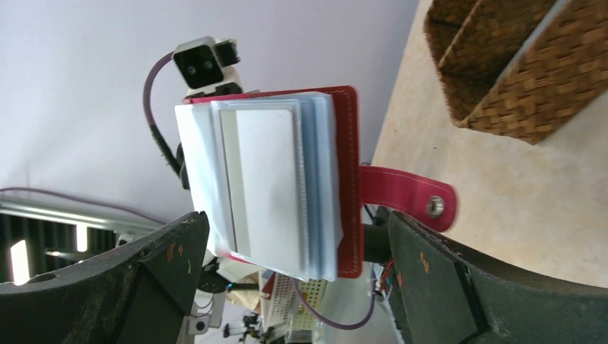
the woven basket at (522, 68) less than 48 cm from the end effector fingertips yes
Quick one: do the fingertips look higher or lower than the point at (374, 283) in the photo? higher
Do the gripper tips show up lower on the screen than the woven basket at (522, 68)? yes
